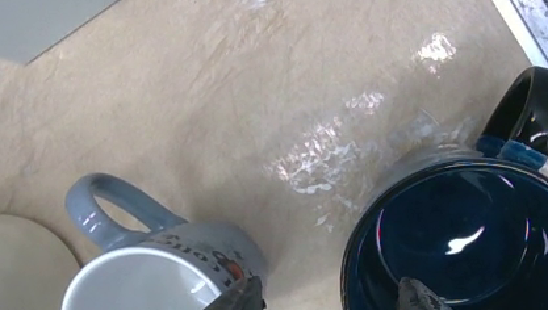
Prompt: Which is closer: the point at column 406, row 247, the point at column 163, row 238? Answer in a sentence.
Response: Of the point at column 406, row 247 and the point at column 163, row 238, the lower depth value goes to the point at column 163, row 238.

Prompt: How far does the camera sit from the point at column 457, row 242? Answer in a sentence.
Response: Along the camera's viewing axis, the point at column 457, row 242 is 264 mm out.

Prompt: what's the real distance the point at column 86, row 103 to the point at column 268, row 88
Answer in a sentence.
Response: The point at column 268, row 88 lies at a distance from the point at column 86, row 103 of about 92 mm.

